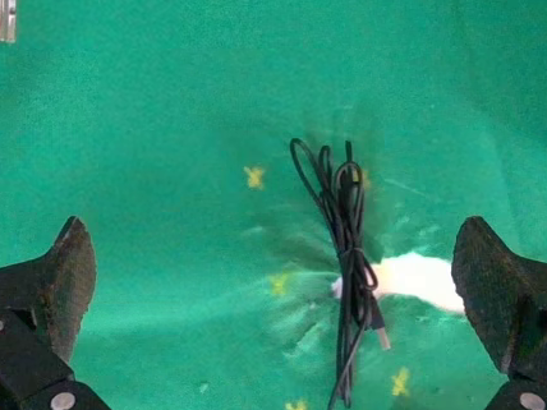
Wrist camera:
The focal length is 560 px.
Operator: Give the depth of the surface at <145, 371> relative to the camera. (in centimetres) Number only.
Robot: 31.3
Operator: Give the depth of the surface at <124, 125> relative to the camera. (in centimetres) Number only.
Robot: 34.7
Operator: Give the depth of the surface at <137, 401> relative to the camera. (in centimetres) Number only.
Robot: 30.8
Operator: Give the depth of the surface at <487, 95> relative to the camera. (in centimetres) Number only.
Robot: 38.7
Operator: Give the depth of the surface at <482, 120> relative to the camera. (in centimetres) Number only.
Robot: 38.1
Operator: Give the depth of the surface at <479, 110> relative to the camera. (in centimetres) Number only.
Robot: 38.3
